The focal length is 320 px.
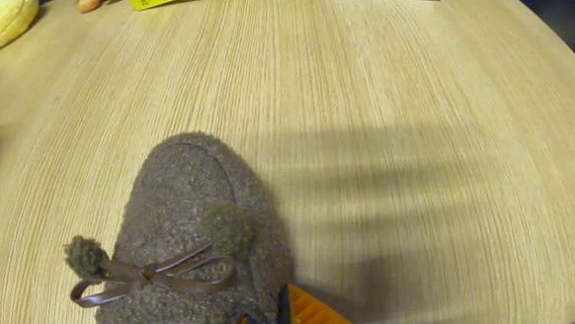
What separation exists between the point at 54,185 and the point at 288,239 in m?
0.213

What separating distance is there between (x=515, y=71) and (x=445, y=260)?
250 millimetres

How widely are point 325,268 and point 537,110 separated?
0.261 metres

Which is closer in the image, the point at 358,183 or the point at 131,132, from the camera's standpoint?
the point at 358,183

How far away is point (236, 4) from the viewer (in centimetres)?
37.4

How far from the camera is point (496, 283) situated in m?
0.163

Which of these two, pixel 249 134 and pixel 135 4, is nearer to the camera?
pixel 249 134

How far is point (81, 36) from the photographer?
39.1cm

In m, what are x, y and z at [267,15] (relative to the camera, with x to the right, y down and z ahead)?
(-0.022, -0.201, 0.350)

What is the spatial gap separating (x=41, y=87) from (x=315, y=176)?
0.381 meters

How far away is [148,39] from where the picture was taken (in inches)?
13.79

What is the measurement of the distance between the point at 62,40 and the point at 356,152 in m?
0.493

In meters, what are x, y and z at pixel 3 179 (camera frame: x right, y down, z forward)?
(-0.297, 0.022, 0.244)

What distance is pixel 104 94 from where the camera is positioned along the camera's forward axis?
0.974 ft

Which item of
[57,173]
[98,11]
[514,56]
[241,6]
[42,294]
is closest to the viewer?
[42,294]

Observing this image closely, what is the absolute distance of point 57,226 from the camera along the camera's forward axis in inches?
8.29

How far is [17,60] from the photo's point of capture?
39.5 cm

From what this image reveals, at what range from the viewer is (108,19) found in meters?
0.407

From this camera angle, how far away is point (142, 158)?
0.794ft

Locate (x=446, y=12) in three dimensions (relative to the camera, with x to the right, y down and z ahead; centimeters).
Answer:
(20.7, -21.8, 34.0)

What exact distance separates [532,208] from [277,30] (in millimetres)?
314

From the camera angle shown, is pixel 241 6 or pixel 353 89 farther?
pixel 241 6

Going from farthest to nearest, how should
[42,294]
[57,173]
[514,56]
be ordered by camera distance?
1. [514,56]
2. [57,173]
3. [42,294]
